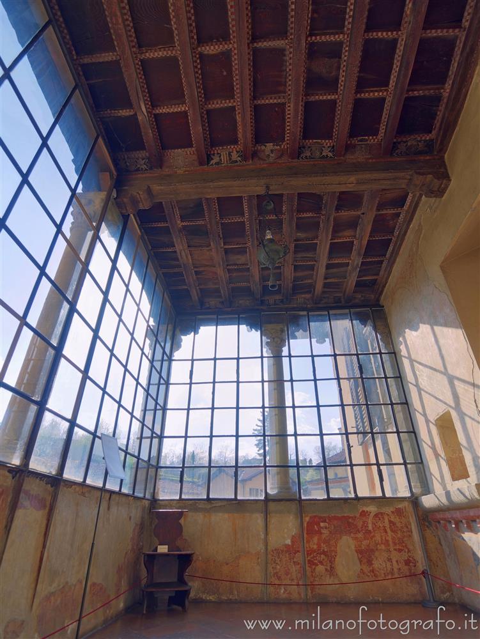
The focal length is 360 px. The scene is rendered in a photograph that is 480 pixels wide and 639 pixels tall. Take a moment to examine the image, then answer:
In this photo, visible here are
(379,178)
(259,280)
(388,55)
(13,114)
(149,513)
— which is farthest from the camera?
(259,280)

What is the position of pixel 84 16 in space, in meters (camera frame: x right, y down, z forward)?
(-1.80, -3.51, 4.11)

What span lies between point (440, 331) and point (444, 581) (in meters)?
3.87

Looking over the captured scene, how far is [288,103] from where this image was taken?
4828mm

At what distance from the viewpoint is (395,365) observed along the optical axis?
7.68m

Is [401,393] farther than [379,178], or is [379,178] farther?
[401,393]

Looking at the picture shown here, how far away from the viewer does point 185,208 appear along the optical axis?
254 inches

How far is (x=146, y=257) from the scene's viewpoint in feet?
23.1

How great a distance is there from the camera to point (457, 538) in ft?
17.8

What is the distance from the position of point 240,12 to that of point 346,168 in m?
2.45

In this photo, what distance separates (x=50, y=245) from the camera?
3.71m

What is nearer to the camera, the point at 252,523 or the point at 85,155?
the point at 85,155

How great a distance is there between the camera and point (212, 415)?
7.52 metres

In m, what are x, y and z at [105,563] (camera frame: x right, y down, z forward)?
(-1.75, 3.18, 4.64)

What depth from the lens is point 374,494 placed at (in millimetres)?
6516

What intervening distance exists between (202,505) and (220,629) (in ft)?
7.39

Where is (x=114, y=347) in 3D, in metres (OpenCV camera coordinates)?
(-1.87, 0.41, 5.27)

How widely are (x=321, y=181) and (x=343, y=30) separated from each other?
5.96 feet

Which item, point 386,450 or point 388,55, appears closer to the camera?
point 388,55

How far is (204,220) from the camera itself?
21.8 ft

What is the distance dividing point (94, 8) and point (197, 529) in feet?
25.2

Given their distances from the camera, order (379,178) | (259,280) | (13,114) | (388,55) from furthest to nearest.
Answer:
(259,280) > (379,178) > (388,55) > (13,114)

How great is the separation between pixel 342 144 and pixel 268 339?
4.48m
